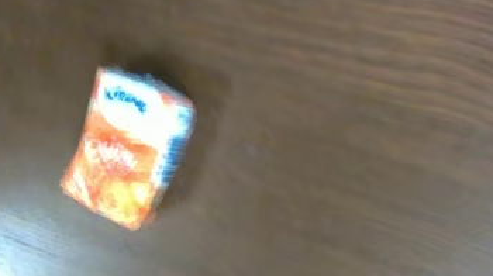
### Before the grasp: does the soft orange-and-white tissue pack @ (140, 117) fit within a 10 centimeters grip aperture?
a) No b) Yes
b)

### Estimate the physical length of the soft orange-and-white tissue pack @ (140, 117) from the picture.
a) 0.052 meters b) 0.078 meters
b)

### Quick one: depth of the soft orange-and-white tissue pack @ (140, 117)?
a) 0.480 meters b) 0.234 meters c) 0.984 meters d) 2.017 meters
b)

